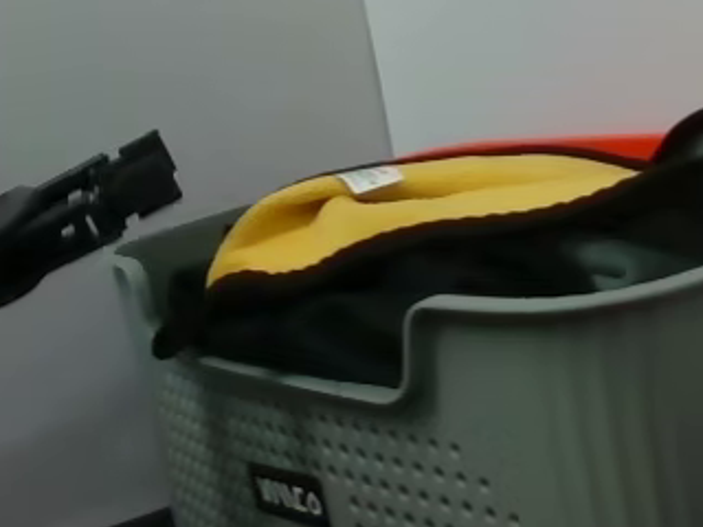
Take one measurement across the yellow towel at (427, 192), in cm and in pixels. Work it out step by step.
Actual size ≈ 16.1 cm
Edge pixels: (220, 246), (573, 155)
Size in pixels = √((573 - 220)² + (246 - 155)²) = 365 px
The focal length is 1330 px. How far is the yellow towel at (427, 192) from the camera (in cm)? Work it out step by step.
Depth = focal length · actual size / size in pixels = 1330 · 16.1 / 365 = 58.7 cm
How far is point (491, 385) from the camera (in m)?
0.407
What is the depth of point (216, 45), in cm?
84.1
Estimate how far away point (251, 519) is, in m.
0.564
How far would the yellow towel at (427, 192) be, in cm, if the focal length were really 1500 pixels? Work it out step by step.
Depth = focal length · actual size / size in pixels = 1500 · 16.1 / 365 = 66.2 cm
